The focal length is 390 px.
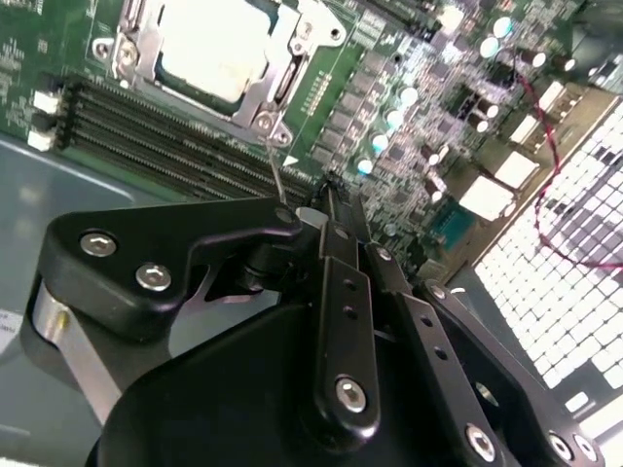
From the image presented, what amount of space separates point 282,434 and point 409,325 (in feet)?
0.140

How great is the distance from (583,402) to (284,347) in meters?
0.118

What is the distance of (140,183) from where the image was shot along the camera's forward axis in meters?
0.216

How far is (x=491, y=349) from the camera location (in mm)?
104

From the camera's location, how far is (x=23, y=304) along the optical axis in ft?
0.444

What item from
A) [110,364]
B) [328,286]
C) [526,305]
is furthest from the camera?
[526,305]

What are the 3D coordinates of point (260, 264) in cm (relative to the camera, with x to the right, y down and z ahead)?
(-1.4, 1.0, 11.1)

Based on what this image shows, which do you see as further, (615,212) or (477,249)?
(477,249)

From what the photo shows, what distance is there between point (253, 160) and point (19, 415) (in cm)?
14.7

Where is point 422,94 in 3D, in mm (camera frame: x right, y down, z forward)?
(58, -69, 196)

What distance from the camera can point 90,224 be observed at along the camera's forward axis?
7.7 cm

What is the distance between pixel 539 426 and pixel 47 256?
0.346ft

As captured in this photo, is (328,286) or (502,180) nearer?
(328,286)

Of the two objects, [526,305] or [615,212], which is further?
[526,305]

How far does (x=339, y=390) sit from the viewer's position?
6.5 centimetres

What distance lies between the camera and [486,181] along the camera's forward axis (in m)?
0.190

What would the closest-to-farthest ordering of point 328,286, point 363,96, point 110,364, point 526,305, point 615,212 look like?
point 110,364 < point 328,286 < point 615,212 < point 526,305 < point 363,96

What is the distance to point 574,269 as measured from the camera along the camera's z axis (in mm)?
152

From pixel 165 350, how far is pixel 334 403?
1.35 inches

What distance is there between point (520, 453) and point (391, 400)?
3.2 cm

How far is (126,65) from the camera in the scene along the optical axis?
7.19 inches

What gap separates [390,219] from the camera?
234 mm

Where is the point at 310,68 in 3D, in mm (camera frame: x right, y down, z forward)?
(0, -79, 189)
